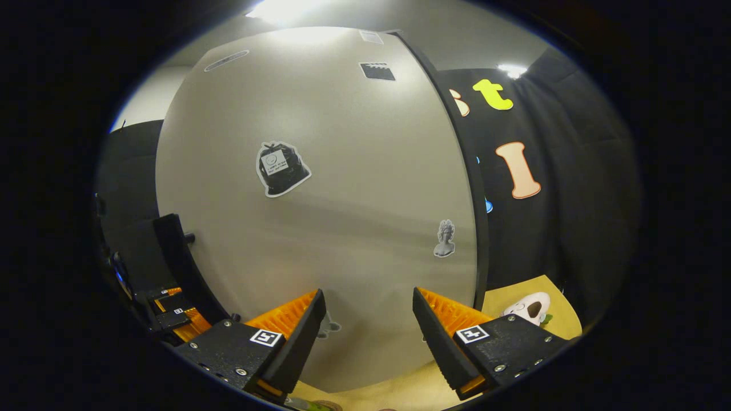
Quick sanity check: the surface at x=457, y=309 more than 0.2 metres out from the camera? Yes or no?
no

